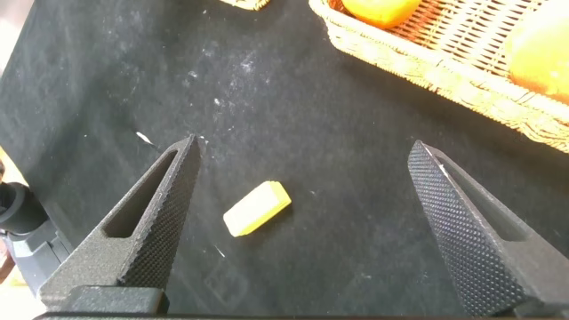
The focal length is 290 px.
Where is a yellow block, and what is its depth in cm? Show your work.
Position in the image: (268, 199)
Edge pixels: (228, 228), (283, 187)
Size in pixels = √((283 − 228)² + (228 − 187)²) = 69 px
Actual size ≈ 7.2 cm
Depth = focal length × actual size / size in pixels = 290 × 7.2 / 69 = 30.3 cm
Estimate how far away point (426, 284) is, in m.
0.249
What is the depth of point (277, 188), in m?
0.307
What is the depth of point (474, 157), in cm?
24.6
